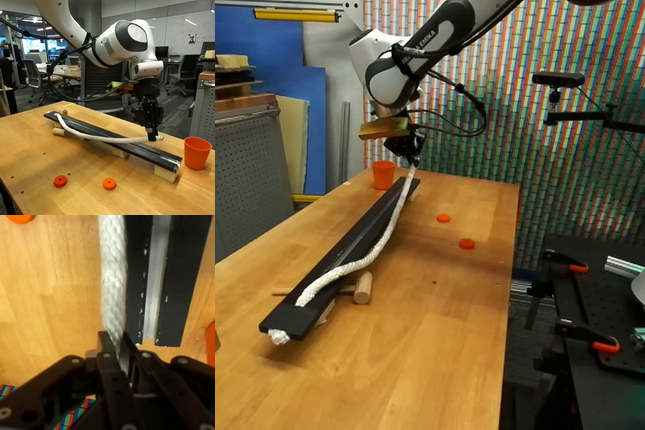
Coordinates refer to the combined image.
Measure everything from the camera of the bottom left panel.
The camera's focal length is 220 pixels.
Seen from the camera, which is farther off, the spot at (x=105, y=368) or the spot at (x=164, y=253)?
spot at (x=164, y=253)

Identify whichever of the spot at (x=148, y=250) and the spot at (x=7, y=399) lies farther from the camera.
spot at (x=148, y=250)

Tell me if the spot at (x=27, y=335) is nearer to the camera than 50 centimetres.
Yes

